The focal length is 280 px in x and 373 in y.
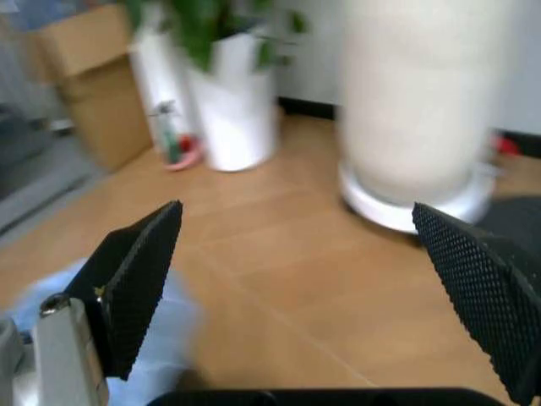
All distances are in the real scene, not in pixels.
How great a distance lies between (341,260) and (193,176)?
790mm

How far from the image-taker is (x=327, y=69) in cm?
132.1

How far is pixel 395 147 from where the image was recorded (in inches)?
26.09

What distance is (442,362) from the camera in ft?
1.897

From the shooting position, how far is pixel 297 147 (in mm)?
1296

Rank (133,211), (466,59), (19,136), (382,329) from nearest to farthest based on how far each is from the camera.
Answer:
1. (466,59)
2. (382,329)
3. (133,211)
4. (19,136)

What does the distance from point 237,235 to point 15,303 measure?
79.6 cm

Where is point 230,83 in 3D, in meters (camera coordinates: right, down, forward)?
(-0.147, -0.352, 1.062)

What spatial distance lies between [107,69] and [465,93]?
1.485 metres

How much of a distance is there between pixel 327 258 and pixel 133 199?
3.050 ft

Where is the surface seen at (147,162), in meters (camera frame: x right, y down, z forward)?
(-0.659, -0.168, 1.483)

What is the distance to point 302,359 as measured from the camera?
2.100ft

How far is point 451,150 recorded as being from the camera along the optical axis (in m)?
0.630

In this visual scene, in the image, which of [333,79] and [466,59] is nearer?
[466,59]

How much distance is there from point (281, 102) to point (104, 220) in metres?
1.005

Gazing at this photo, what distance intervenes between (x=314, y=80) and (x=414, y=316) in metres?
1.003

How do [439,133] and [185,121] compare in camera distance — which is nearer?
[439,133]

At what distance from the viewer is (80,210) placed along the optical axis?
1.292 meters

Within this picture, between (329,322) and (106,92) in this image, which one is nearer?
(329,322)

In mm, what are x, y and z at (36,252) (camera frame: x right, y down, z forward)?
(-970, 153, 1128)

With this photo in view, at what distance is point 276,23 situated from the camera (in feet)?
4.517

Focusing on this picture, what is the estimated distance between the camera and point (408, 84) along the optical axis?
0.587 meters

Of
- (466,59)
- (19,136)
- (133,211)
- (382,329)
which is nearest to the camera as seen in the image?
(466,59)
